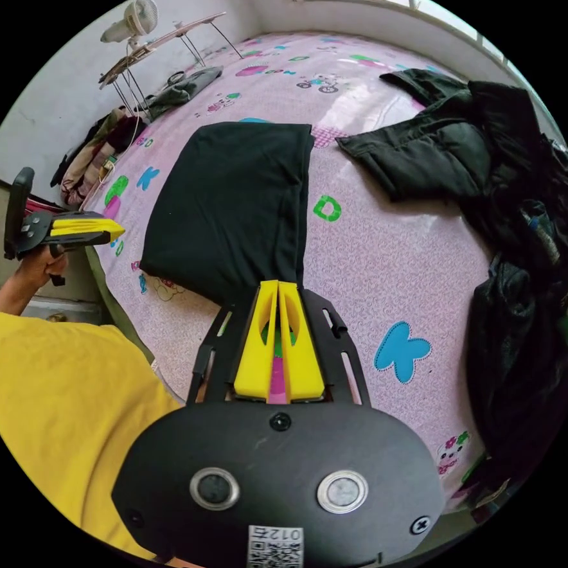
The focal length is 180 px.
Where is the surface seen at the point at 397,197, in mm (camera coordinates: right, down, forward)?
(148, -110, 191)

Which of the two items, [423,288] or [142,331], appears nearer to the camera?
[423,288]

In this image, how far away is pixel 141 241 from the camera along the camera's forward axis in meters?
0.27

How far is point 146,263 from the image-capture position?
22.2 centimetres

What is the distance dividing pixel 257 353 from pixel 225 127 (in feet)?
1.12

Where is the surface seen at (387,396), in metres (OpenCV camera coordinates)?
(0.129, 0.137, 0.176)

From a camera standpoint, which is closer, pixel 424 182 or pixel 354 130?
pixel 424 182

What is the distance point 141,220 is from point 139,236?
37 mm

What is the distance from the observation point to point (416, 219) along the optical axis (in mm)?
195

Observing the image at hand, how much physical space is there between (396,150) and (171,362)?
1.519ft

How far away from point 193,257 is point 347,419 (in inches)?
8.65

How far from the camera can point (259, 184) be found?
0.684 ft

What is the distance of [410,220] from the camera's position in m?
0.20

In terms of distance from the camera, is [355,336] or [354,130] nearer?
[355,336]

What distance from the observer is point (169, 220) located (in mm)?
221

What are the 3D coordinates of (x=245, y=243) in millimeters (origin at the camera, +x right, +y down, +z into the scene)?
(-45, -47, 203)

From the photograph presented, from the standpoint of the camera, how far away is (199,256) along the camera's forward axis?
20.2cm

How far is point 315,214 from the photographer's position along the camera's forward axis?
21.6cm

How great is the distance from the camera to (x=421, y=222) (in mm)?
192

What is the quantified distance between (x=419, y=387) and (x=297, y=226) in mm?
258

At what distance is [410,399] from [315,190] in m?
0.30
